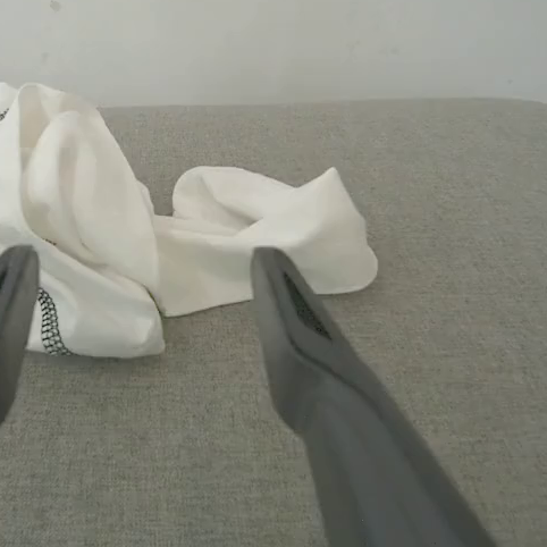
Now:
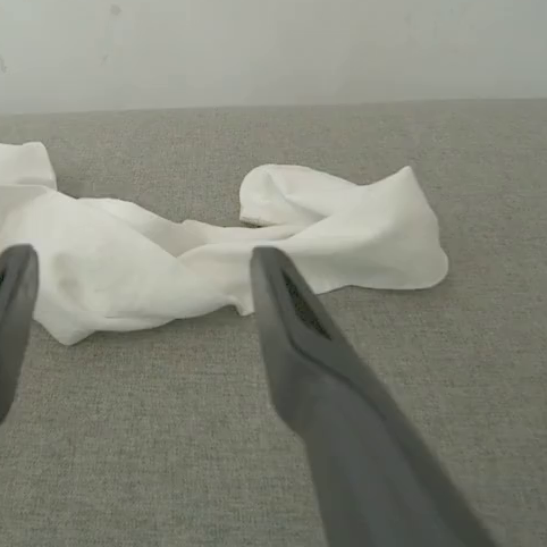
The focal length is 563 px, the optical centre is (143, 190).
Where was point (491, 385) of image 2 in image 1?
[418, 391]
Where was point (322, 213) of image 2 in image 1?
[254, 217]
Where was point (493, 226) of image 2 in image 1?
[424, 227]
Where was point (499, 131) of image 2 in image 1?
[435, 131]
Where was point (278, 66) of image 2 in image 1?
[222, 65]
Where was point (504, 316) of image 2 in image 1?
[432, 319]
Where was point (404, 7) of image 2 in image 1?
[345, 7]
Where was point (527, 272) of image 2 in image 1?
[456, 274]
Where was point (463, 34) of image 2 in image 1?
[403, 35]
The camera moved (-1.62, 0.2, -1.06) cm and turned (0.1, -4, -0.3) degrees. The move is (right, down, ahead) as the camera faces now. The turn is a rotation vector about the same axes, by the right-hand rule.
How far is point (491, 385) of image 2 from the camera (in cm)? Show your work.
Same point in image 1: (418, 391)
Lens distortion: too large to triangulate
Depth ≈ 21.1 cm
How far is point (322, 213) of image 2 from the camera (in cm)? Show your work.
Same point in image 1: (254, 217)
Lens distortion: small
Corrected for the turn = (254, 217) rotated by (-0.1, 4, 0.3) degrees = (295, 219)
Disparity in x = 295 − 322 = -27 px
Pixels from centre = 295 − 143 = 152 px
Depth = (focal length × move right − pixels from centre × move ahead) ÷ disparity = (563 × (-1.62) − 152 × (-1.06)) ÷ (-27) = (-912.06 − (-161.12)) ÷ (-27) = -750.94 ÷ (-27) = 27.8 cm
